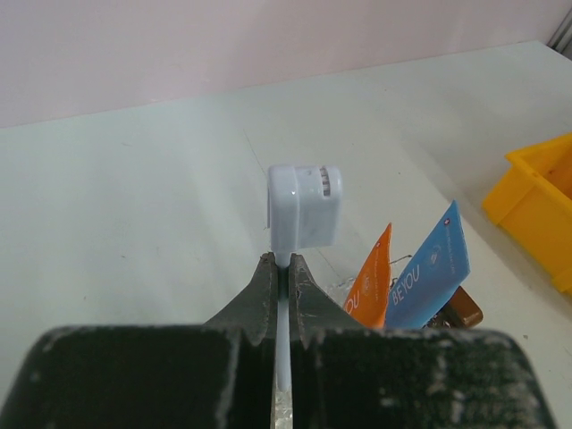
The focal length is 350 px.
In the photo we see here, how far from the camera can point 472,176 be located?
1.468 ft

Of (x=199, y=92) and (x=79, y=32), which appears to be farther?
(x=199, y=92)

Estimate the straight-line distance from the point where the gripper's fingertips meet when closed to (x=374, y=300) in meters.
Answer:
0.051

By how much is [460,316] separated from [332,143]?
28.7 cm

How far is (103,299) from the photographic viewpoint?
305 millimetres

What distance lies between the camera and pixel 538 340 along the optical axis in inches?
12.46

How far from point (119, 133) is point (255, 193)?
19.8cm

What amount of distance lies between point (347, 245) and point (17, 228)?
0.330 meters

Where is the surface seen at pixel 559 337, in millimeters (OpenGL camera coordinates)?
(250, -111, -320)

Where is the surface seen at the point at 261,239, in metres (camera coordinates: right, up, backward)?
(-0.028, -0.022, -0.360)

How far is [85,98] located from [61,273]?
24.3 cm

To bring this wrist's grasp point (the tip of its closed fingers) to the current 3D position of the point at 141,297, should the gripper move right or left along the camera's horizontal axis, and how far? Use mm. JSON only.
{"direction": "left", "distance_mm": 129}

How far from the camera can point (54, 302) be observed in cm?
29.9

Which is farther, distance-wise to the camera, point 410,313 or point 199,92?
point 199,92

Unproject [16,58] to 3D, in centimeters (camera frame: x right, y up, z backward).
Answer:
(-29.9, 17.4, -38.0)

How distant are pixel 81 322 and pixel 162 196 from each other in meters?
0.149

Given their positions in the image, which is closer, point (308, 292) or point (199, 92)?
point (308, 292)

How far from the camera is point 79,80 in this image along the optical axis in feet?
1.384

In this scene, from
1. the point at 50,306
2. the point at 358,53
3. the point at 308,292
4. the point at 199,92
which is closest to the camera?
the point at 308,292

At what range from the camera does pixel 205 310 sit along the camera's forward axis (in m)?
0.308

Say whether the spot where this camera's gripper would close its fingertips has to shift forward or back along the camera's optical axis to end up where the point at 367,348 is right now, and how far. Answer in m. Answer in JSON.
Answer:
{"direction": "back", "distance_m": 0.116}

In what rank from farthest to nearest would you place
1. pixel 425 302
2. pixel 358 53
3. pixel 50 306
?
pixel 358 53 → pixel 50 306 → pixel 425 302

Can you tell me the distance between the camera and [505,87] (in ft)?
1.954

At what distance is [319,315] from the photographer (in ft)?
0.291

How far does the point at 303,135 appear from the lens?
0.469m

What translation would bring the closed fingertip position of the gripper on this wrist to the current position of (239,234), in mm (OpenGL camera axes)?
(-50, 0, -212)

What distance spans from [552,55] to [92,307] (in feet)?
2.917
